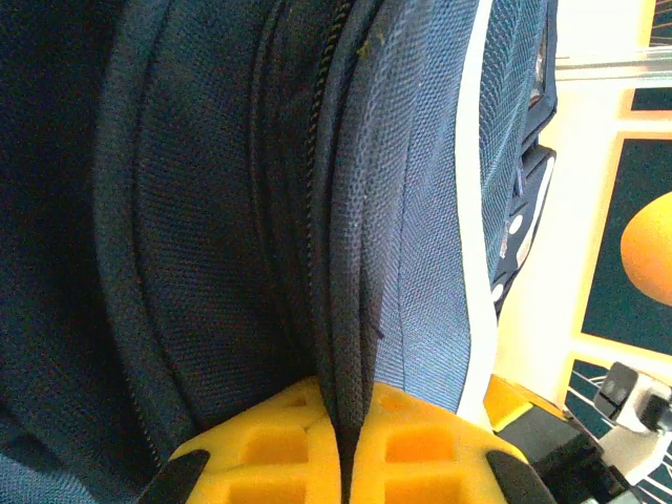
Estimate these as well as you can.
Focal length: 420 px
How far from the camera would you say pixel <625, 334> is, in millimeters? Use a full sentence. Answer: Measured from the camera, pixel <625, 334> is 616 mm away.
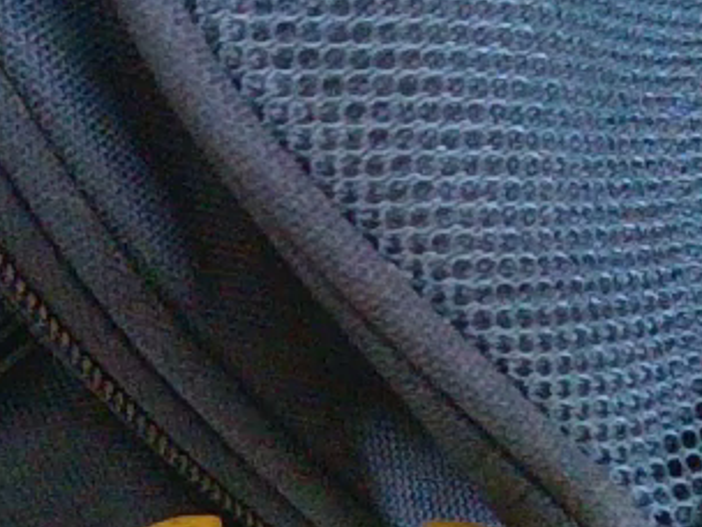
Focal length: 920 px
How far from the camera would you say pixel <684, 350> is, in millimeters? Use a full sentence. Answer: Measured from the camera, pixel <684, 350> is 95 mm away.
